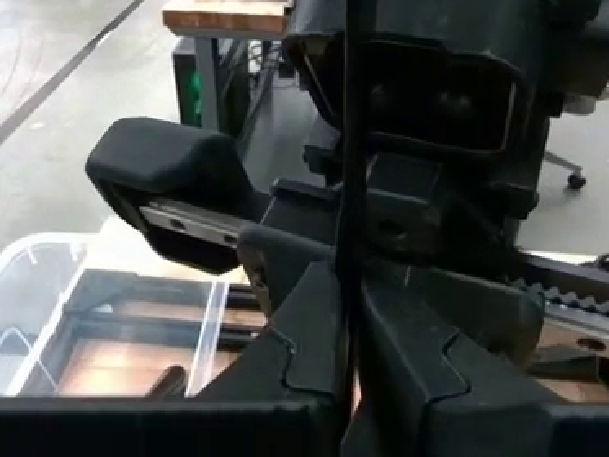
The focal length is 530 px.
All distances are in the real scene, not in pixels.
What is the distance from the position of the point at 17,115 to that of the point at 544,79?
2902mm

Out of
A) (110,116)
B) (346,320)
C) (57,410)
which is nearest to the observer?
(57,410)

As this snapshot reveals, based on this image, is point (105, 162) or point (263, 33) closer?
point (105, 162)

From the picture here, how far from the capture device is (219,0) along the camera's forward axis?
1.427 metres

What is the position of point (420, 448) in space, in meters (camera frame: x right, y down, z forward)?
(0.014, 0.026, 0.063)

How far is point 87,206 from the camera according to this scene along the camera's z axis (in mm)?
2044

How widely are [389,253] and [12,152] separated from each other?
8.412 ft

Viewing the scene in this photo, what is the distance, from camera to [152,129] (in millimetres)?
157

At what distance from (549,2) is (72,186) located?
7.444 feet

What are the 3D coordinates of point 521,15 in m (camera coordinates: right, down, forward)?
(0.040, -0.039, 0.095)

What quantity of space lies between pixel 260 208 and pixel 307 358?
101 mm

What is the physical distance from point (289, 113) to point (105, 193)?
247.4cm

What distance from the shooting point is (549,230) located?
2.067 m

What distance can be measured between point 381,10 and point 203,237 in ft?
0.303

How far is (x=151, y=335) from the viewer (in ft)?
1.779

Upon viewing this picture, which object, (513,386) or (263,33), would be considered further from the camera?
(263,33)

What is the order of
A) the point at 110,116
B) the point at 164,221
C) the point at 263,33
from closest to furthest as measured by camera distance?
the point at 164,221 → the point at 263,33 → the point at 110,116

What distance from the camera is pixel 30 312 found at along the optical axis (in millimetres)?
453

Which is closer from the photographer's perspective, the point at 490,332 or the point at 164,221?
the point at 490,332

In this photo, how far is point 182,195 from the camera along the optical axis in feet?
0.547

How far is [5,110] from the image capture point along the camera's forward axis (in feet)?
8.516

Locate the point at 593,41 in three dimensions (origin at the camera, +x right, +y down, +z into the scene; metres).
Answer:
(0.057, -0.037, 0.103)

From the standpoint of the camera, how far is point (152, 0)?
3869mm
